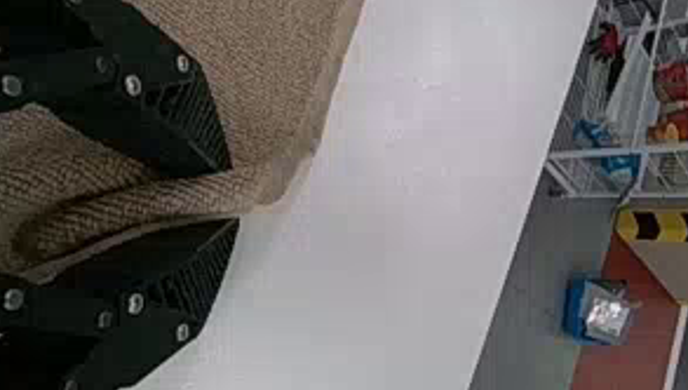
What's the distance to the spot at (348, 76) from the camera position? about 23.6 cm
Which is at a greater distance from the camera, the spot at (365, 186) or the spot at (487, 360)? the spot at (487, 360)
Estimate how far from the lens the spot at (315, 311) is. about 22.5 cm
If I'm looking through this camera, how far away is the spot at (480, 156)? about 28.7 cm
I need the actual distance from the spot at (348, 76) to the spot at (480, 156), not the on-screen one. about 9.7 cm
